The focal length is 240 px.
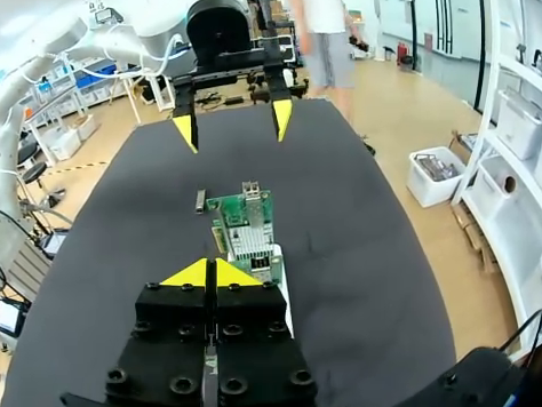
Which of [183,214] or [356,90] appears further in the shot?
[356,90]

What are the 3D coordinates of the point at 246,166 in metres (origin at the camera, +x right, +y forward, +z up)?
(-0.052, 0.506, 0.079)

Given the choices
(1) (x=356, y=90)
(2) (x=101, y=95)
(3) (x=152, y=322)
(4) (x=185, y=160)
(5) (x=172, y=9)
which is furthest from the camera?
(2) (x=101, y=95)

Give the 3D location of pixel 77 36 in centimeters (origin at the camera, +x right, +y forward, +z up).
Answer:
(-49.4, 36.4, 44.2)

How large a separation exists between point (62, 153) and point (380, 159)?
3.384 m

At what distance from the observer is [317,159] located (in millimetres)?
501

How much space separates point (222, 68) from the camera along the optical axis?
245 millimetres

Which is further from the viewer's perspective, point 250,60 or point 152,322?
point 250,60

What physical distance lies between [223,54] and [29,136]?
402.1cm

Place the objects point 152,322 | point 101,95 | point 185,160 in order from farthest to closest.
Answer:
1. point 101,95
2. point 185,160
3. point 152,322

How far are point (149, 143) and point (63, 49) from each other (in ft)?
1.319

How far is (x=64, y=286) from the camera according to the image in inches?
11.89

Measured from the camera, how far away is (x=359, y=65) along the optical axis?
3.116 meters

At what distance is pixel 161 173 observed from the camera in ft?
1.693

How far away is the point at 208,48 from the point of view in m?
0.226

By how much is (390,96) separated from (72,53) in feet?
9.228

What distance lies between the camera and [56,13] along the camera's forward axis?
71.36 inches

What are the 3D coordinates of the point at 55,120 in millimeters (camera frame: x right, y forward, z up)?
(-3677, 2745, 1366)

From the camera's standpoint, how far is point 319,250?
1.158 ft

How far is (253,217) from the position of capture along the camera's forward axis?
0.252m

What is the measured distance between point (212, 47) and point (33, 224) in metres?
0.783

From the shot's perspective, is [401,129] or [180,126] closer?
[180,126]

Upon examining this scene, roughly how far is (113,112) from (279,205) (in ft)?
12.200
